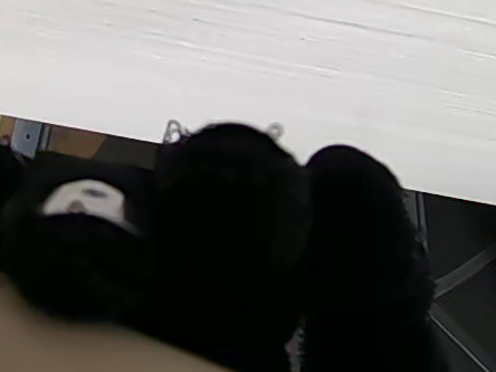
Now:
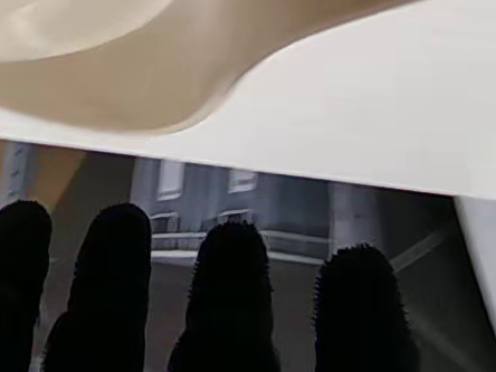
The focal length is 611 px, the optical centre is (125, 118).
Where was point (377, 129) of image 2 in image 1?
out of view
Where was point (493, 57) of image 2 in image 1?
out of view
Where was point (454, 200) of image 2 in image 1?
out of view
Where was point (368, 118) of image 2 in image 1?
out of view
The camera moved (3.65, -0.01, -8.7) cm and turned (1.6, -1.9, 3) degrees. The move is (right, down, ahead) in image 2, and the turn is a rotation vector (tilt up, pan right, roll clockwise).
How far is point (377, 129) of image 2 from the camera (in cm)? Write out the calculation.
Match in image 1: out of view, so can't triangulate
Depth by eye ≈ 36.9 cm
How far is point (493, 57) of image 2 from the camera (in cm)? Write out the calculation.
Match in image 1: out of view, so can't triangulate
Depth by eye ≈ 25.7 cm
